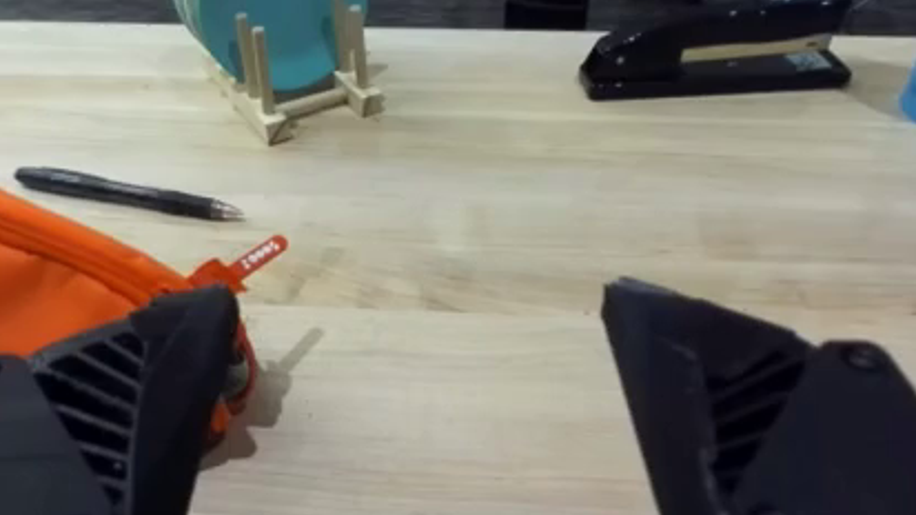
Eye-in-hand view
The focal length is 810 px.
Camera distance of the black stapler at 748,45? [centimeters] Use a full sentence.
Seen from the camera, the black stapler at 748,45 lies at a depth of 54.4 cm.

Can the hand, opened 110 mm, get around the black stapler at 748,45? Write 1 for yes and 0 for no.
1

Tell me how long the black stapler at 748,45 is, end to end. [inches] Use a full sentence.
The estimate for the length of the black stapler at 748,45 is 6.3 in.

